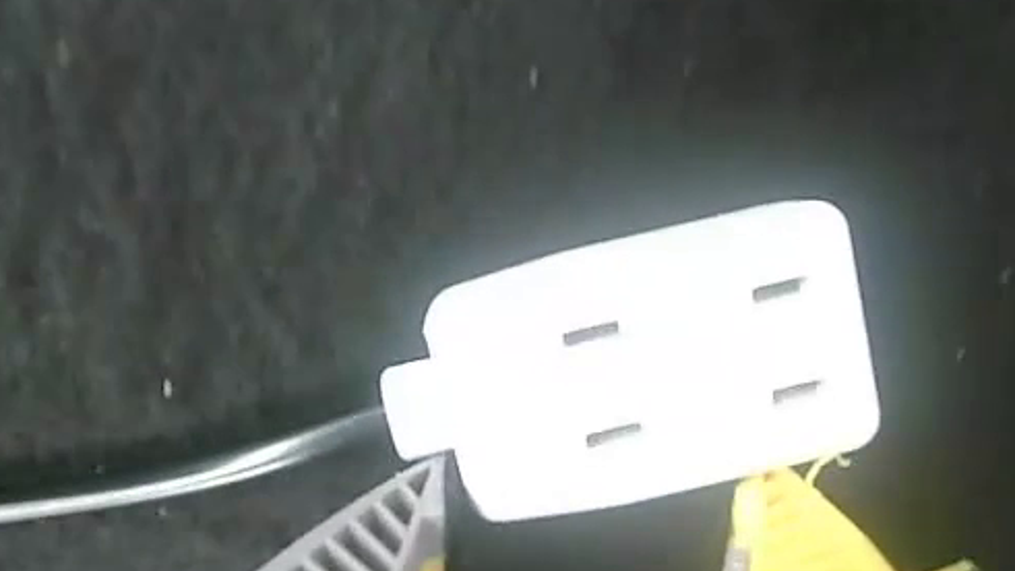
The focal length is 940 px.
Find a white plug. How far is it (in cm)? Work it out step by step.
Position in the image: (681, 356)
Edge pixels: (388, 425), (862, 316)
Size in the image = sqrt((862 - 388)**2 + (425 - 316)**2) = 486 px
Physical size ~ 6.2 cm
Distance = focal length * physical size / size in the image = 940 * 6.2 / 486 = 12.0 cm
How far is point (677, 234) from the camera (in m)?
0.112
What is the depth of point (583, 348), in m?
0.114
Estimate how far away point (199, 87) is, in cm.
12.4
